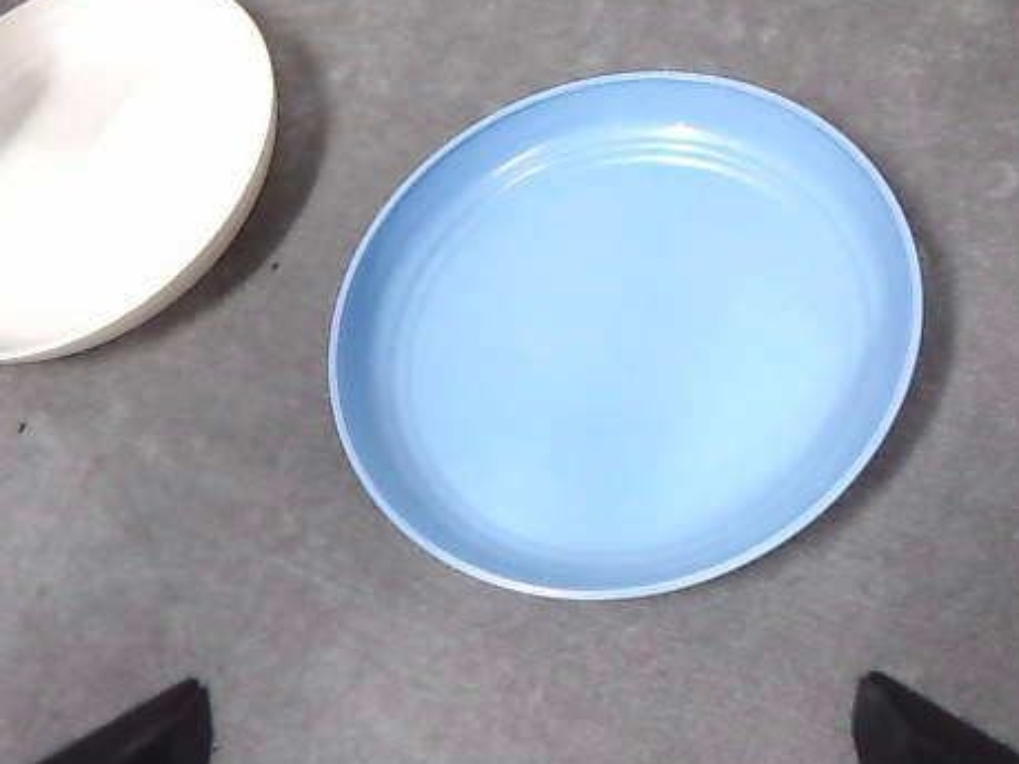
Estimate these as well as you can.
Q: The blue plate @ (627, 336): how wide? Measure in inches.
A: 7.8
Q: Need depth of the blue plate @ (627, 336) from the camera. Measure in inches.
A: 14.0
